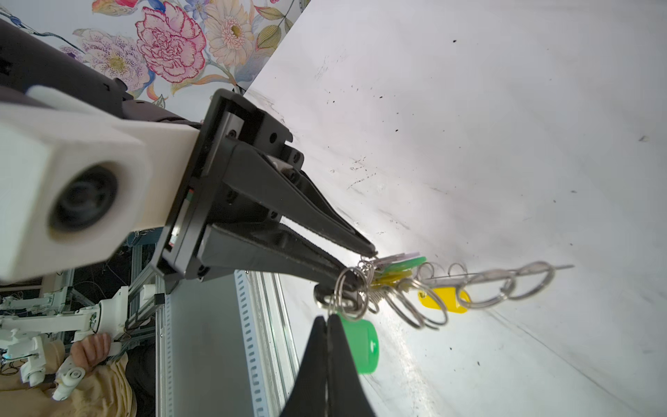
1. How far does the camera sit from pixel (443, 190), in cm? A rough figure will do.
26 centimetres.
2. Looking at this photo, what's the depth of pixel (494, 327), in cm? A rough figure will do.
21 centimetres.
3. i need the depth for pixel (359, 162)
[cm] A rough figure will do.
33 centimetres.
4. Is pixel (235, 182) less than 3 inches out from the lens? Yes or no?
No.
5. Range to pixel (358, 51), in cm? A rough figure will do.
37 centimetres.
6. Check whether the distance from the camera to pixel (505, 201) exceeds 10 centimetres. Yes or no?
Yes.
